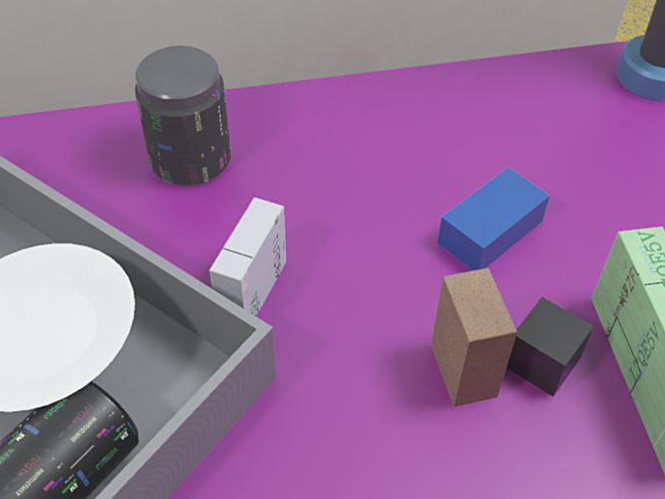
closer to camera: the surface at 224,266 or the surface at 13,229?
the surface at 224,266
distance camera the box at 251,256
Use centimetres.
74.4 cm
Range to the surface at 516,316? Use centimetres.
80.5 cm
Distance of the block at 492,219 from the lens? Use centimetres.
82.8 cm
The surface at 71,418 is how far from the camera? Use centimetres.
64.9 cm
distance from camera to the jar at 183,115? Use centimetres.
82.5 cm
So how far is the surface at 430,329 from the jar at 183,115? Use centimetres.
29.8 cm
